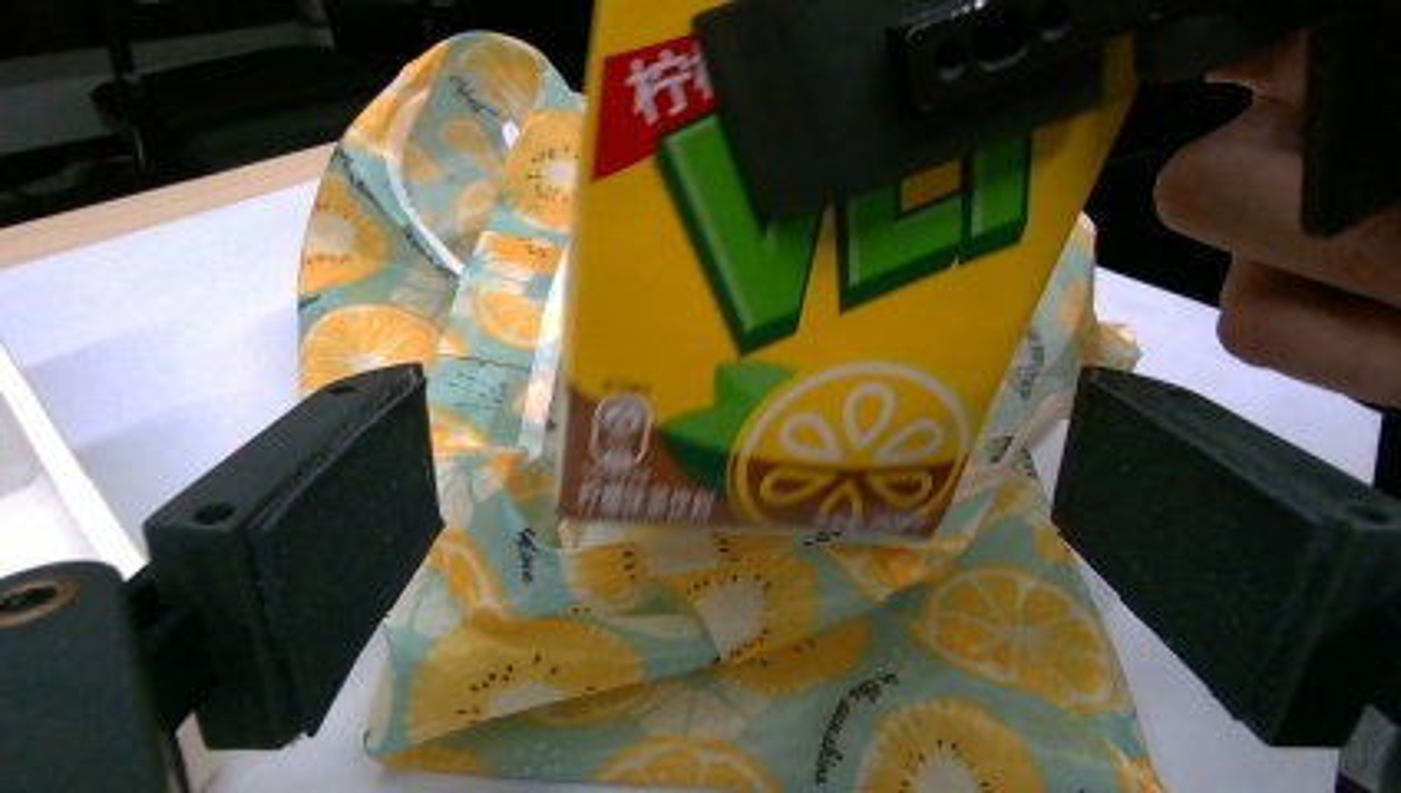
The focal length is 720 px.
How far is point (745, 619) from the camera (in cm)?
17.0
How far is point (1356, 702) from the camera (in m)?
0.07
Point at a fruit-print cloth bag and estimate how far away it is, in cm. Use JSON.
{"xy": [672, 655], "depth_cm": 16.5}
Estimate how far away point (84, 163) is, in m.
1.54
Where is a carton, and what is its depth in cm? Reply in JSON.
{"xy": [791, 345], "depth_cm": 8.5}
